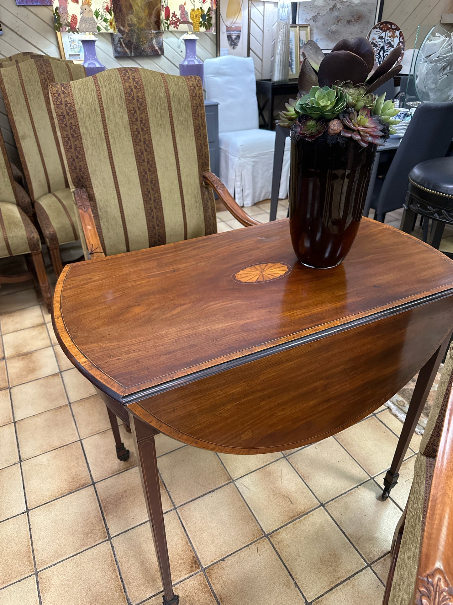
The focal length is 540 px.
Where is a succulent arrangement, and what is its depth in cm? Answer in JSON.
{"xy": [344, 94], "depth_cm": 105.0}
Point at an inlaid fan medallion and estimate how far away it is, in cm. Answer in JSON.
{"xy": [261, 273], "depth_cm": 126.5}
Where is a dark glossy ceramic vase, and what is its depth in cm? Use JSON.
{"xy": [327, 197], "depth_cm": 114.6}
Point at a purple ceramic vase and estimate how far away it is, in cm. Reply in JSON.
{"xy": [191, 59], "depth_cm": 303.9}
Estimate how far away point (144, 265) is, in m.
1.292
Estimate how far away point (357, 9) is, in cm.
380.8
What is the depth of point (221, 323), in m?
1.092
